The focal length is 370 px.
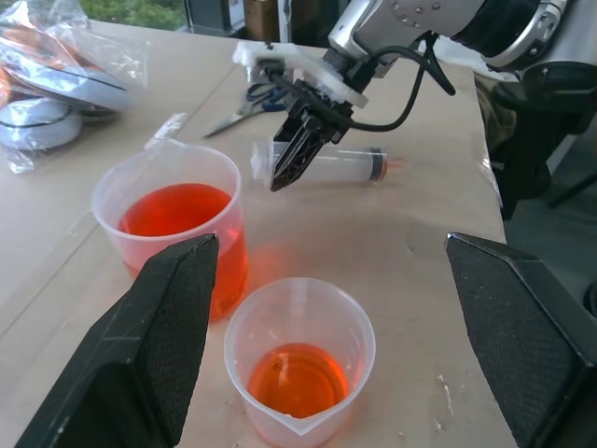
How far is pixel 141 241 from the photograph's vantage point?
0.726 ft

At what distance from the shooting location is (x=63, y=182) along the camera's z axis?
378mm

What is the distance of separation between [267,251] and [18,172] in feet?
0.948

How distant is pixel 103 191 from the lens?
24.7cm

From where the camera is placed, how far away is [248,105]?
48.2 cm

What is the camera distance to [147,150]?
26.7 cm

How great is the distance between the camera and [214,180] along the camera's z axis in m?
0.277

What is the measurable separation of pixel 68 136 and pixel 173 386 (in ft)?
1.475

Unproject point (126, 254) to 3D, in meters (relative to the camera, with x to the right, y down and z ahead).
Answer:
(-0.111, 0.018, 0.237)

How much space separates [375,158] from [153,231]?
219 millimetres

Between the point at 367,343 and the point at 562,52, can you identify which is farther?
the point at 562,52

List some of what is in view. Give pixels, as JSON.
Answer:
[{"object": "syringe", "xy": [322, 165]}]

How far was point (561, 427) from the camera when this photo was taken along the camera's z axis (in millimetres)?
60

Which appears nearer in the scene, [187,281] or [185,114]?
[187,281]

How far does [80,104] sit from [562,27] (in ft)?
1.542

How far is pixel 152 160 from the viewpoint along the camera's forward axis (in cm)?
27.2

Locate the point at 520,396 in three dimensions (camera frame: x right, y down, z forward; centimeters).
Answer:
(4.2, 3.2, 6.9)

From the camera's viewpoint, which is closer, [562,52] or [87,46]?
[562,52]
